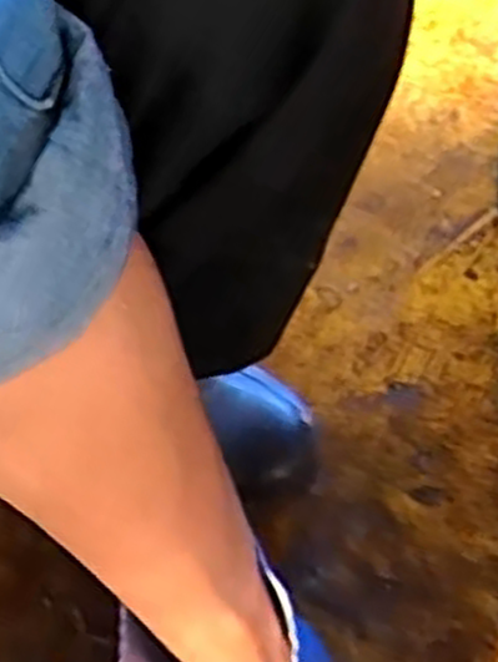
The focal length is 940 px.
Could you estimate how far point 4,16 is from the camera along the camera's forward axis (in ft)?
0.715

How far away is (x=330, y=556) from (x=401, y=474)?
0.258 ft

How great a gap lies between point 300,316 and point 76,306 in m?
0.490

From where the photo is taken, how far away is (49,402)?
0.296m

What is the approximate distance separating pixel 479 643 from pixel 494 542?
6.8cm

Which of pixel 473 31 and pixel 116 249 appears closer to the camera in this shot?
pixel 116 249

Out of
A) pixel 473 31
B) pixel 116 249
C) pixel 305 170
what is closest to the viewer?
pixel 116 249

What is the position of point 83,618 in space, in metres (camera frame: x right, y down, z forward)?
(-0.113, 0.193, 0.644)

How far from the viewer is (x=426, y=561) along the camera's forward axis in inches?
26.55

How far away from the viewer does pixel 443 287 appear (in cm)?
73.9

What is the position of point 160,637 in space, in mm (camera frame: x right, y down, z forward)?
(-39, 132, 416)

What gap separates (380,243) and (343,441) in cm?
16.2

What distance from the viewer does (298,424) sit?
65.0cm

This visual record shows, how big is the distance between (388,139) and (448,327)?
0.538 feet

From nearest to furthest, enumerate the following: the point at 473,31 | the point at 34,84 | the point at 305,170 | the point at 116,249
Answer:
the point at 34,84 → the point at 116,249 → the point at 305,170 → the point at 473,31

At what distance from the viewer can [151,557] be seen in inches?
14.27

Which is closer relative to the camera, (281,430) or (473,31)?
(281,430)

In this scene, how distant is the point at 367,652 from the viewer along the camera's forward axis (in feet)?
2.128

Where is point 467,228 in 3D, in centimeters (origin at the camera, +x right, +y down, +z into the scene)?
(17.3, -8.3, 75.0)

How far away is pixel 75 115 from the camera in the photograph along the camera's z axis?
232 mm

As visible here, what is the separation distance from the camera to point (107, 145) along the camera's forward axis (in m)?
0.238

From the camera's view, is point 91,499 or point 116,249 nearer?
point 116,249

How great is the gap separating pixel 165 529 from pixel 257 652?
0.102 metres
